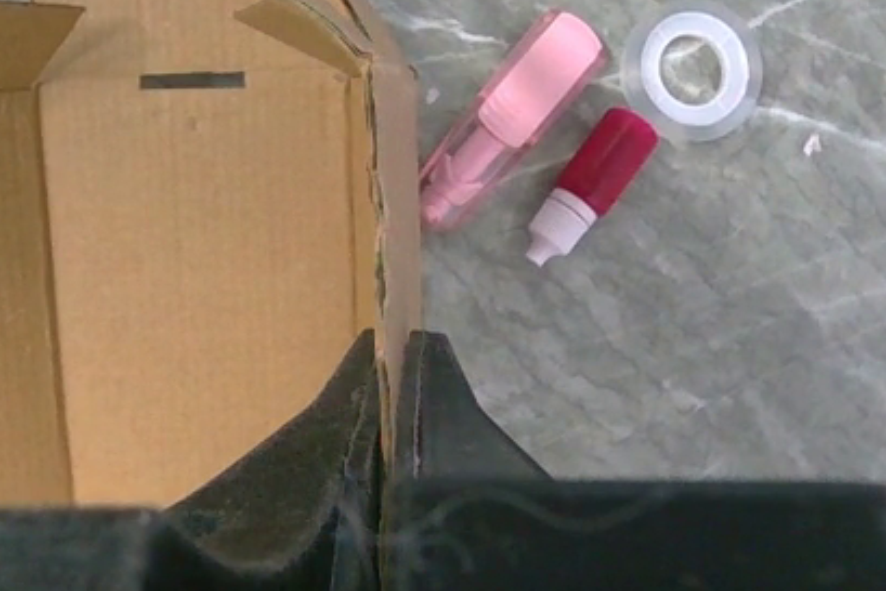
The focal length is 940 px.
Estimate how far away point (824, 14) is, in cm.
34.3
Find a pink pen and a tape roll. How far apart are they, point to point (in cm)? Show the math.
Pink pen: pixel (551, 66), depth ≈ 31.2 cm
Tape roll: pixel (692, 122), depth ≈ 32.5 cm
Offset in the image plane ≈ 5.3 cm
Depth offset = 32.5 − 31.2 = 1.3 cm
Total distance = √(offset in the image plane² + depth offset²) = √(5.3² + 1.3²) = 5.5 cm
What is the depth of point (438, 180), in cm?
30.9
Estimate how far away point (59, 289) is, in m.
0.274
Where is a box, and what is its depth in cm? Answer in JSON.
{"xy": [137, 133], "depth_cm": 26.7}
